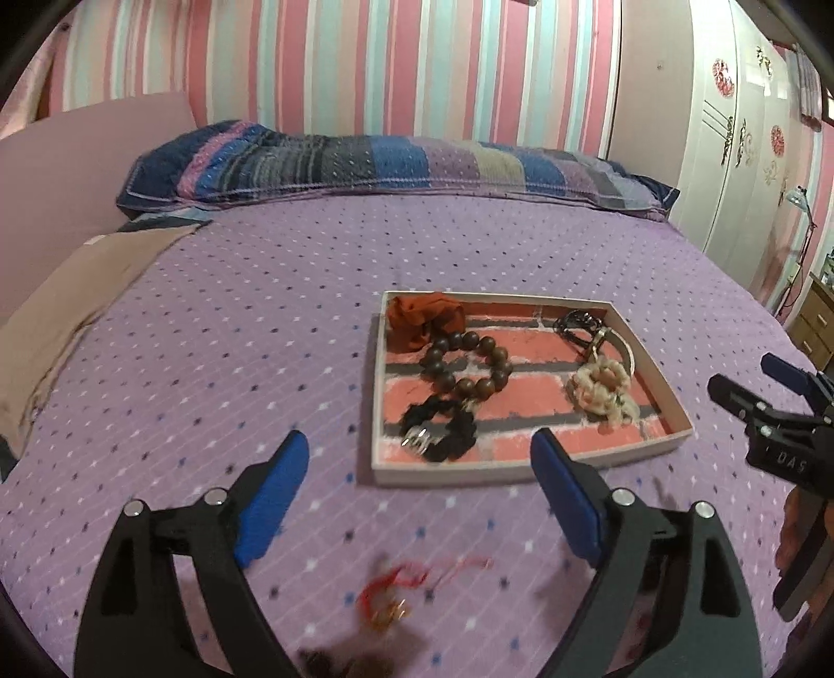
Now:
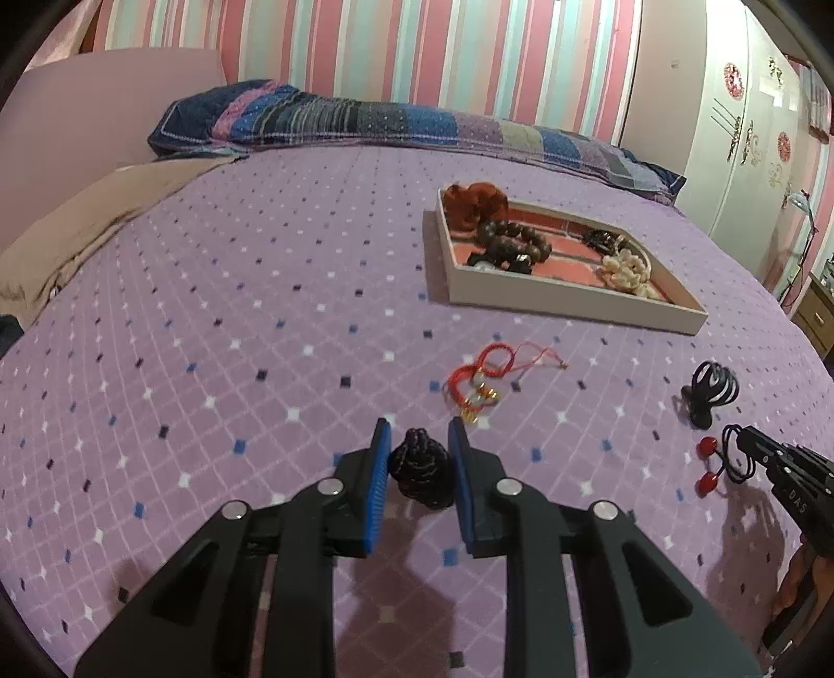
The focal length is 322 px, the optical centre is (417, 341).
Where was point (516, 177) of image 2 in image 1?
[492, 225]
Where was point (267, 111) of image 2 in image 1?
[230, 163]
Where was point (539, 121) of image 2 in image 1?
[522, 138]
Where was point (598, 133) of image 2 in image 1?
[584, 145]
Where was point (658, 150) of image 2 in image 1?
[648, 160]
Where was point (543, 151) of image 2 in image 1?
[524, 181]
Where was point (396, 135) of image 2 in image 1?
[363, 181]
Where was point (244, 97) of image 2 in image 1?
[208, 147]
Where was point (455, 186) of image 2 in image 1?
[398, 302]
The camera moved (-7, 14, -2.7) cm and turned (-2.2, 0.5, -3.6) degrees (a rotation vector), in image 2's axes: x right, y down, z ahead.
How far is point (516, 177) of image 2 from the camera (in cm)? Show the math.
Same point in image 1: (492, 225)
Lens distortion: too large to triangulate
Depth by eye ≈ 74.1 cm
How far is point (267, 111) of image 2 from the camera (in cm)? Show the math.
Same point in image 1: (230, 163)
Lens distortion: too large to triangulate
Depth by eye ≈ 83.8 cm
